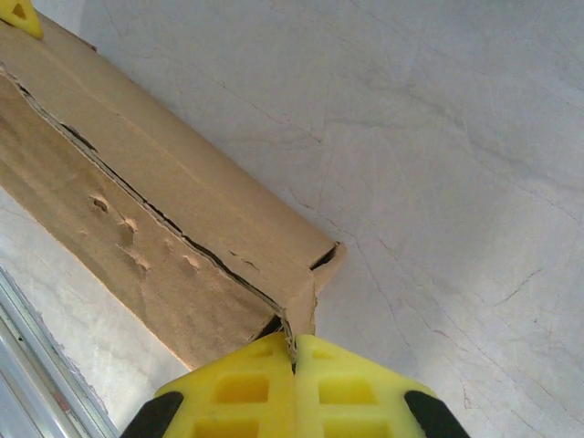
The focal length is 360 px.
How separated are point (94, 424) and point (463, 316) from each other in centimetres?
30.5

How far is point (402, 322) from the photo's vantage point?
0.883ft

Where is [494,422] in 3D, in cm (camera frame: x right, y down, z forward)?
(14.8, 14.5, 25.4)

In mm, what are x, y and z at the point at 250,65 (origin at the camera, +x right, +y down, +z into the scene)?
(-32, -133, 306)

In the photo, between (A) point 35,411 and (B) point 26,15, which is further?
(A) point 35,411

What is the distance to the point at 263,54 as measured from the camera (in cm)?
30.6

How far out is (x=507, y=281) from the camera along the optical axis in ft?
0.863

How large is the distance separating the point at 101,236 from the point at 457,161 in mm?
253

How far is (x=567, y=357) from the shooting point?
9.96 inches

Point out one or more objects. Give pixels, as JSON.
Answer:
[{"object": "paper box", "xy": [138, 195]}]

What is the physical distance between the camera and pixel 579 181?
0.264 metres

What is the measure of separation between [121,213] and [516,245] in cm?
26.9

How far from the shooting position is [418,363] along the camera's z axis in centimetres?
26.5

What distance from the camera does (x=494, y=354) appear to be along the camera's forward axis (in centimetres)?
25.9

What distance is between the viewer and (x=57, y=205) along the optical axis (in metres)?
0.133

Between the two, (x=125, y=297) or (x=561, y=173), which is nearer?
(x=125, y=297)

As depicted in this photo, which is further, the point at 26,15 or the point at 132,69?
the point at 132,69

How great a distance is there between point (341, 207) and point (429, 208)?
6.7 cm
